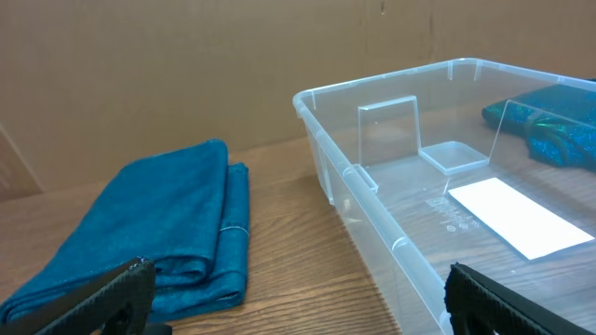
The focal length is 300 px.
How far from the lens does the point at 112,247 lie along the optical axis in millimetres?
314

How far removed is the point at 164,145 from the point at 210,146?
155 millimetres

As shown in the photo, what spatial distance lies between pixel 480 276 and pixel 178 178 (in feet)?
1.362

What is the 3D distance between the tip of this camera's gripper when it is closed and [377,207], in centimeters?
11.2

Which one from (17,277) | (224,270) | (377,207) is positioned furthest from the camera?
(17,277)

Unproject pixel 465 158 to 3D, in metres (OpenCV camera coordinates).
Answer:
(0.245, -0.015, 0.446)

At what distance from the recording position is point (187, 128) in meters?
0.583

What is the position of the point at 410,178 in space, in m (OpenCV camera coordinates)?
(0.156, 0.014, 0.426)

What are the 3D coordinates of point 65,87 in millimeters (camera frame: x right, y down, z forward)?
(-400, -139, 511)

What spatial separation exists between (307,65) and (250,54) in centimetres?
10.9

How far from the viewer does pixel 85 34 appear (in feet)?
1.584

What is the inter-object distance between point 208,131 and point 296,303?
1.338ft

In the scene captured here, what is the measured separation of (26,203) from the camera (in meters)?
0.562

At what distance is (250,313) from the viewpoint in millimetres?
284

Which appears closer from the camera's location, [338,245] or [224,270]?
[224,270]

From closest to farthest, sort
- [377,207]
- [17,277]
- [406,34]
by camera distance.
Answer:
1. [377,207]
2. [17,277]
3. [406,34]

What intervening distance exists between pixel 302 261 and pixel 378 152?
221 mm

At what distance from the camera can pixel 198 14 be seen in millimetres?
501

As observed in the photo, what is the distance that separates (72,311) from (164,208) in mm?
331

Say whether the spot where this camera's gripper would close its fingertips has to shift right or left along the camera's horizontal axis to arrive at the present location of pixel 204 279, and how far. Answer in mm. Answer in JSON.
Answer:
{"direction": "left", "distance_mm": 88}

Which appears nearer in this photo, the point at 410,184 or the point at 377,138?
the point at 410,184

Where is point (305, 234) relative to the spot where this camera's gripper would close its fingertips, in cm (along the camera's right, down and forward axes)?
(0.8, 4.7, 27.1)

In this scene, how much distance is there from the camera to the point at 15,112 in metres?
0.515

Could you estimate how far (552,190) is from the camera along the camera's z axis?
35.3cm

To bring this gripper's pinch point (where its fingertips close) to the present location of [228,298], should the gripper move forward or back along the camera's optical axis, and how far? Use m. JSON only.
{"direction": "forward", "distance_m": 0.185}

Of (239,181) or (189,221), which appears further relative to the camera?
(239,181)

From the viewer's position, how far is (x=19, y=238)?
45.9 cm
